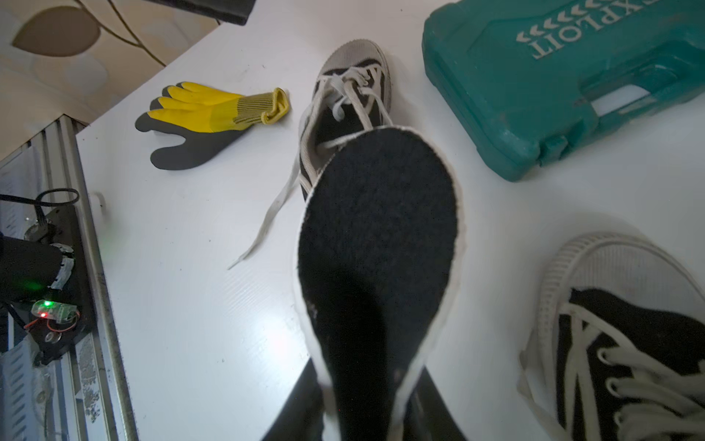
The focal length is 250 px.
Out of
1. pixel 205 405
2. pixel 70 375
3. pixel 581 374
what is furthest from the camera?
pixel 70 375

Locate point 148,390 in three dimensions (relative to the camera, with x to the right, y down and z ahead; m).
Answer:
(-0.211, 0.164, 0.250)

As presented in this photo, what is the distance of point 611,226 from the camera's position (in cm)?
21.3

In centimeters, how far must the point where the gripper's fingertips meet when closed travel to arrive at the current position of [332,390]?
2.9

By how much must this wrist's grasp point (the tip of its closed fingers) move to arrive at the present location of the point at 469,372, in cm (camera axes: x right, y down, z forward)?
(9.0, 6.6, 10.3)

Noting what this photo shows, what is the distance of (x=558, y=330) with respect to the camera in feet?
0.563

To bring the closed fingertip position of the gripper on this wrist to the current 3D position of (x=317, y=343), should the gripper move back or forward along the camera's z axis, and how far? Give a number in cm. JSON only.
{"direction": "back", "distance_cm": 2.3}

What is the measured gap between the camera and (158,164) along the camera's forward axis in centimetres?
34.4

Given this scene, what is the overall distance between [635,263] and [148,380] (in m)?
0.434

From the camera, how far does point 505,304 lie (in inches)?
8.22

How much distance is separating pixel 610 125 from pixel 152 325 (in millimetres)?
482

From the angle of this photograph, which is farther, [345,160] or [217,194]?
[217,194]

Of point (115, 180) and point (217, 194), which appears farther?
point (115, 180)

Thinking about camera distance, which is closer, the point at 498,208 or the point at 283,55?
the point at 498,208

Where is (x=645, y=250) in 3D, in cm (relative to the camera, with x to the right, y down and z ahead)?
(20.0, 2.2, 17.1)

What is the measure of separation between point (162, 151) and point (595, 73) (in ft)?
1.633

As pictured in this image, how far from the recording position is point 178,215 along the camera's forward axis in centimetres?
31.4

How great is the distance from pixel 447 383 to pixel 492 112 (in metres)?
0.217

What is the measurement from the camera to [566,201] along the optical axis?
22.7 cm

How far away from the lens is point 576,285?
17.4 cm

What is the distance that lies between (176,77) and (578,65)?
0.550 m

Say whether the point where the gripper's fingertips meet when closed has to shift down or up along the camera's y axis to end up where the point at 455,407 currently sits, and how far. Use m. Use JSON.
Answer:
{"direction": "down", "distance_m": 0.089}

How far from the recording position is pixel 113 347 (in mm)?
280

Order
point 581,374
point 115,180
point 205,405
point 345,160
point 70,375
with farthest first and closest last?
1. point 115,180
2. point 70,375
3. point 205,405
4. point 581,374
5. point 345,160

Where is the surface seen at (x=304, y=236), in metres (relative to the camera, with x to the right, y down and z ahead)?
(-0.017, 0.006, 0.081)

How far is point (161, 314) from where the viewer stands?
27.5 cm

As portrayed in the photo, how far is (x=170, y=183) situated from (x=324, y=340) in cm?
36.8
